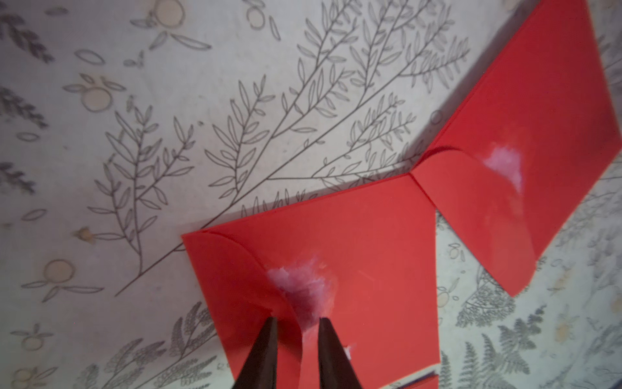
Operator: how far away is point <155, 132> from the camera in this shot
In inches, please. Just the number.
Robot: 2.8
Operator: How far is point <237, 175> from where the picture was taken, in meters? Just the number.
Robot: 0.081
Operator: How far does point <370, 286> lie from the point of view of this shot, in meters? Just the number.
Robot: 0.105
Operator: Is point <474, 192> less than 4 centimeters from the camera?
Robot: no
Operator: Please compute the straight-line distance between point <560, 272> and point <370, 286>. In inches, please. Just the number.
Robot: 5.5
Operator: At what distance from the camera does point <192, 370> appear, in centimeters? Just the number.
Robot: 9.3
